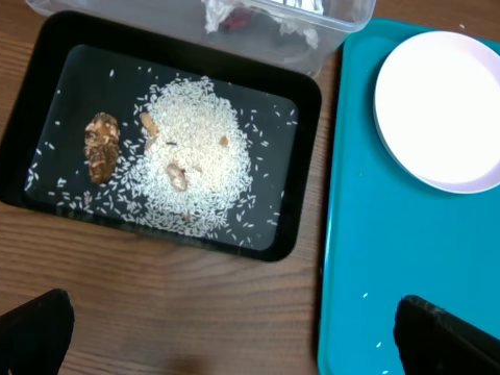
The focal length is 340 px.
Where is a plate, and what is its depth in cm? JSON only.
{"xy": [453, 114], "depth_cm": 38.7}
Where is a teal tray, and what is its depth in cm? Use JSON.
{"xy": [427, 243], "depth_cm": 36.3}
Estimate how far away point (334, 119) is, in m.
0.36
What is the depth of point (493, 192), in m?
0.38
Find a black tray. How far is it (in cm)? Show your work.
Pixel: (86, 47)
Opposite edges: (17, 102), (307, 168)
Size in pixels = √((307 − 17)² + (168 − 102)²) = 297 px
Real size ≈ 27.3 cm
Depth = focal length × real size ÷ size in pixels = 340 × 27.3 ÷ 297 = 31.3 cm
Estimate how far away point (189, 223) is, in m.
0.33
